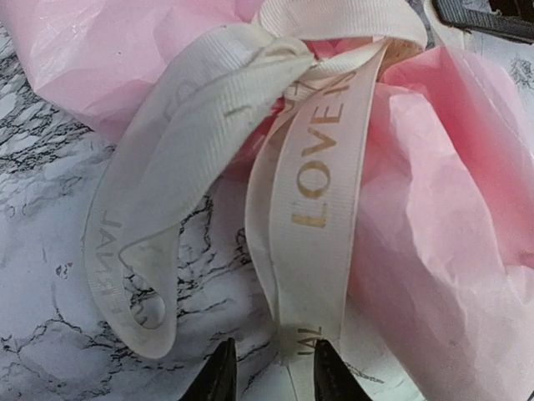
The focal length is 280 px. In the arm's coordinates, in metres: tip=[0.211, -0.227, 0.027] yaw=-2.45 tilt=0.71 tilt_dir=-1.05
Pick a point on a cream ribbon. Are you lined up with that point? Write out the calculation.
Cream ribbon: pixel (321, 159)
Spot straight below the gripper: (268, 341)
Offset right in the picture ≈ 0.008 m
Offset up in the picture ≈ 0.056 m
Picture right, in the arm's axes = (cos(yaw), sin(yaw)) = (cos(-2.45), sin(-2.45)) = (-0.770, -0.638)
Picture up, in the arm's axes = (-sin(yaw), cos(yaw)) = (0.638, -0.770)
Move = offset right * picture right + offset up * picture up = 0.008 * (-0.770, -0.638) + 0.056 * (0.638, -0.770) = (0.030, -0.048) m
Goal = tip + move = (0.211, -0.227) + (0.030, -0.048) = (0.241, -0.275) m
Length of the move = sqrt(0.030^2 + (-0.048)^2) = 0.057 m
Lined up (within 0.02 m)? 0.057 >= 0.02, so no
